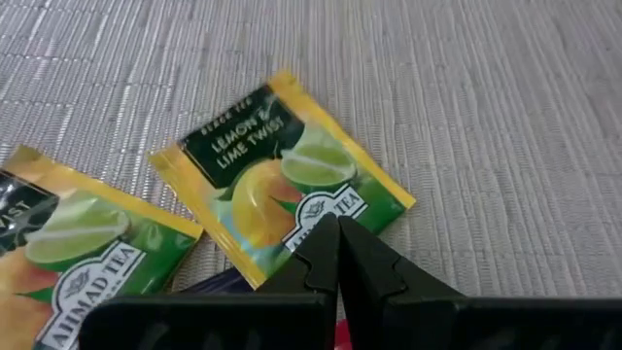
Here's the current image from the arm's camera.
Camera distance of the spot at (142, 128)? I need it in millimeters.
Approximately 125mm.
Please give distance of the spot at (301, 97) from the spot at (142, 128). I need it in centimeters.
Approximately 6.5cm.
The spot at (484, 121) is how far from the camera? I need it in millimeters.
Approximately 137mm.
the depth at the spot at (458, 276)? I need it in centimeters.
Approximately 10.9cm.
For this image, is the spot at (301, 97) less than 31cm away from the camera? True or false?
True.
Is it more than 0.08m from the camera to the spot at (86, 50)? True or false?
True.
